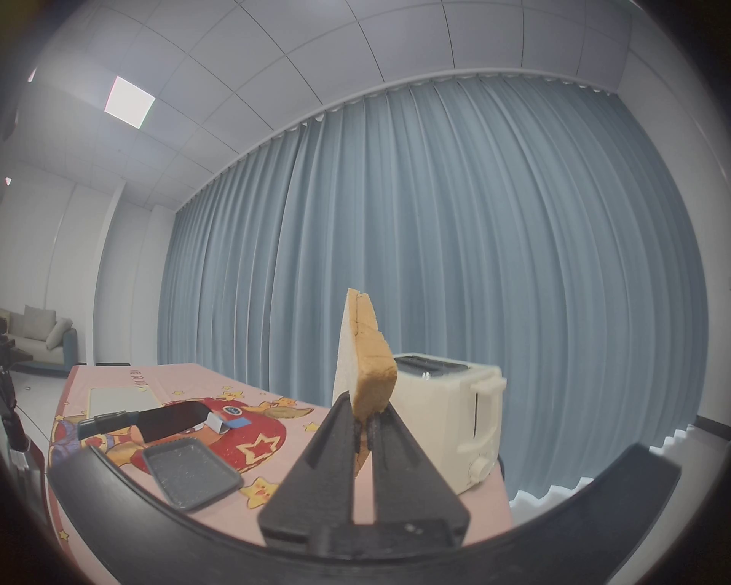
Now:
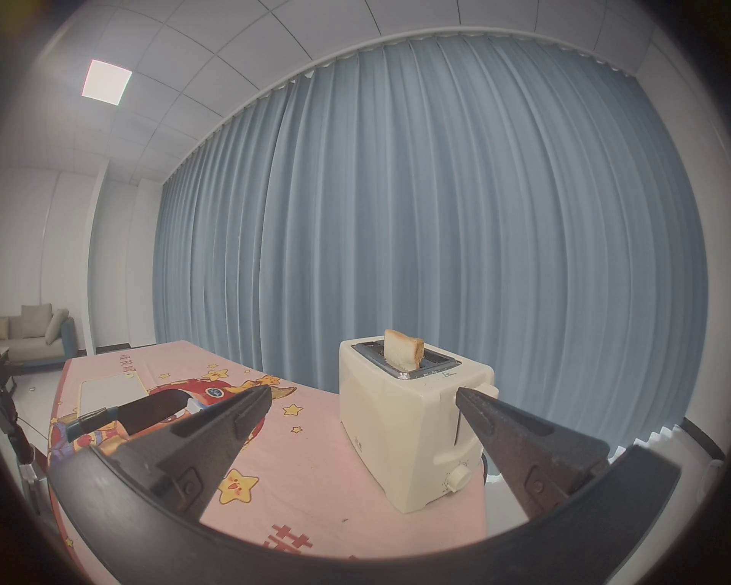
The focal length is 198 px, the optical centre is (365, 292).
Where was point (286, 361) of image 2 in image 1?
[293, 388]
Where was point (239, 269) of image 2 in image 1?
[250, 298]
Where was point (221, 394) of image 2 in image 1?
[238, 412]
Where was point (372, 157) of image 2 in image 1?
[379, 197]
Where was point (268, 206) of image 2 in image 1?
[281, 240]
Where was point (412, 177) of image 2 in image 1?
[416, 214]
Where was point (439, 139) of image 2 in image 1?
[440, 179]
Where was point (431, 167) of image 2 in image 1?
[433, 205]
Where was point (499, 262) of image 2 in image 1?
[500, 289]
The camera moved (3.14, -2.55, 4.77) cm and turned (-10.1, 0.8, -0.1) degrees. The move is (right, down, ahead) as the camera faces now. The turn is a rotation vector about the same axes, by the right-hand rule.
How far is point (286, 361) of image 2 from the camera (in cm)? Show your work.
In image 1: (293, 388)
Lens distortion: too large to triangulate
Depth ≈ 109.5 cm
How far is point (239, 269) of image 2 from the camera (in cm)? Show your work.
In image 1: (250, 298)
Lens distortion: too large to triangulate
Depth ≈ 122.4 cm
